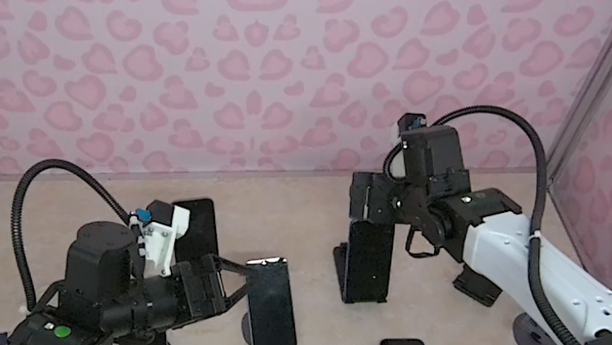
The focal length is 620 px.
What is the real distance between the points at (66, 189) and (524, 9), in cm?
87.2
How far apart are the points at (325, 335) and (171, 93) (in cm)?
50.5
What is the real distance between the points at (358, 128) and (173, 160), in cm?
36.6
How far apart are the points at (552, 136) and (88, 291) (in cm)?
101.0
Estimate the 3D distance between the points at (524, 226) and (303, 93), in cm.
57.3
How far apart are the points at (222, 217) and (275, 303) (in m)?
0.267
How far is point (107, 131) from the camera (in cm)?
117.7
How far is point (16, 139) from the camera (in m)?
1.190
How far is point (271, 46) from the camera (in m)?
1.053
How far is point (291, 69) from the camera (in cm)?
108.5
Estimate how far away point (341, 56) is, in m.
1.072
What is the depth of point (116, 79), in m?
1.093
